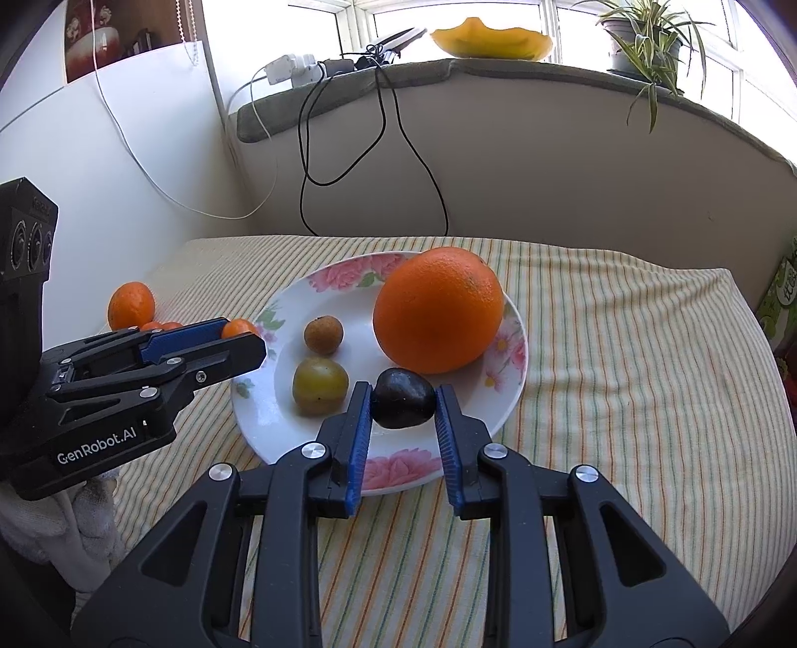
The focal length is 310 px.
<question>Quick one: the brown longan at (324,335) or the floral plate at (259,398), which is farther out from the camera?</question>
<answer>the brown longan</answer>
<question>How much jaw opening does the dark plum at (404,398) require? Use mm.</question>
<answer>about 24 mm</answer>
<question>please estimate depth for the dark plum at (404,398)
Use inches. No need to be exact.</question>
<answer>about 4 in</answer>
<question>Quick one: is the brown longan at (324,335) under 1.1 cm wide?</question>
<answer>nope</answer>
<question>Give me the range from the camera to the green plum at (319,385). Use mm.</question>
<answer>about 156 mm</answer>
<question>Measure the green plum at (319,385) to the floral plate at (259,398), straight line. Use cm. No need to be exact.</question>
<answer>about 4 cm</answer>
